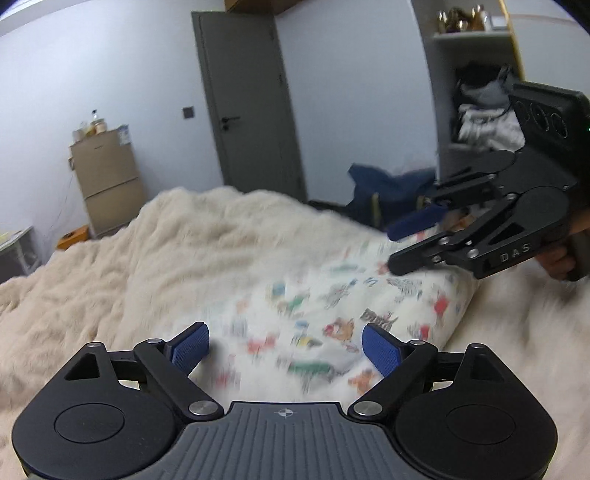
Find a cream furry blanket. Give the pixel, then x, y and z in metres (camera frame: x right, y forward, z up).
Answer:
(184,251), at (-0.194, 0.509, 0.025)

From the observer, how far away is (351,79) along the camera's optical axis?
1.75 m

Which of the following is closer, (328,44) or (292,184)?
(328,44)

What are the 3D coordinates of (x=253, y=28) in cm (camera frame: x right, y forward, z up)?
(-30.5, 185.5, 216.1)

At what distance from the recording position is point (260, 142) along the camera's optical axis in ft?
7.49

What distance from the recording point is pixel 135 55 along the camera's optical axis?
1.43m

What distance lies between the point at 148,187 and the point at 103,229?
0.59m

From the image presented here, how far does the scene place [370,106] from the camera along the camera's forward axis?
174.7 centimetres

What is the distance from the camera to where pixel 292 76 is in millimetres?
2150

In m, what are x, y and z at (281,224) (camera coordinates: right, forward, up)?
(-0.010, 0.581, 0.084)

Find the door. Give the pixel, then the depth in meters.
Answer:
(251, 103), 2.118 meters

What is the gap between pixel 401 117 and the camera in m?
1.60

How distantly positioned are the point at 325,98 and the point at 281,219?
1.96 m

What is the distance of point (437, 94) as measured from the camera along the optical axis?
99.1 centimetres

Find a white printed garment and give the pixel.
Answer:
[332,314]

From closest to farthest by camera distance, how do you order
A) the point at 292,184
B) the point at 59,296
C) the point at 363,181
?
the point at 59,296, the point at 363,181, the point at 292,184

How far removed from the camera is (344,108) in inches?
76.03

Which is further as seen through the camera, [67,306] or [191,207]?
[191,207]

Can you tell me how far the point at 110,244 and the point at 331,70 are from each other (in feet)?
6.62

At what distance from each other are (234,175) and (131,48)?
57.06 inches
